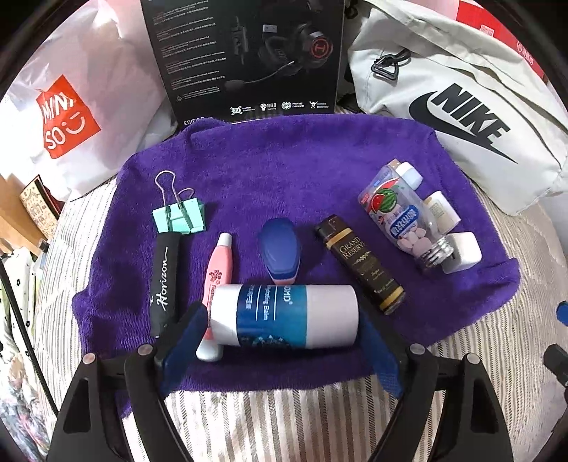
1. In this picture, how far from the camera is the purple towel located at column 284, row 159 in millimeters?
Approximately 198 mm.
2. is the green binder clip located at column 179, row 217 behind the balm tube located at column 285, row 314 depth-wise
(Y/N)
Y.
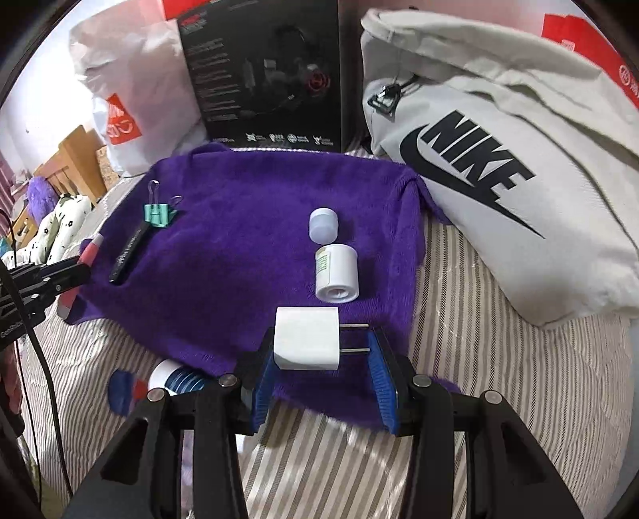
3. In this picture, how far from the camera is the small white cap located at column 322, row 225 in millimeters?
Approximately 187 mm.
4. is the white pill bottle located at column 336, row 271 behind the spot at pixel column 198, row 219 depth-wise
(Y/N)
N.
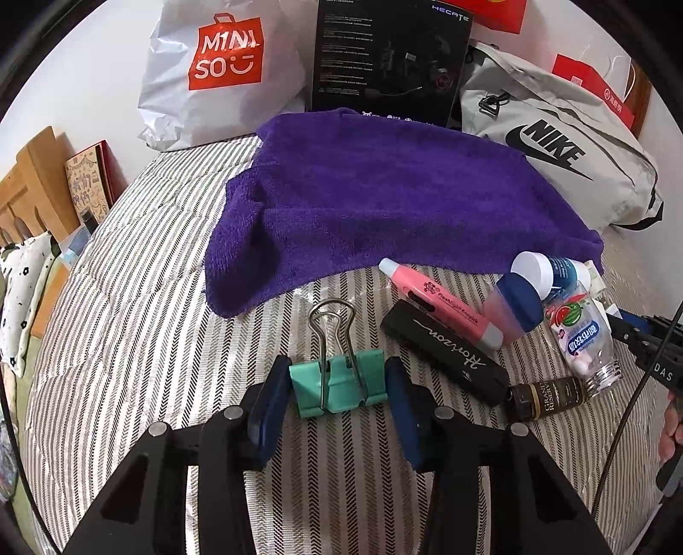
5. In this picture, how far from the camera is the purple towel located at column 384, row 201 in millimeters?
Approximately 203 mm.
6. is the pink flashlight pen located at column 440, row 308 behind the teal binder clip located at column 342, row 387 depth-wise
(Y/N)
Y.
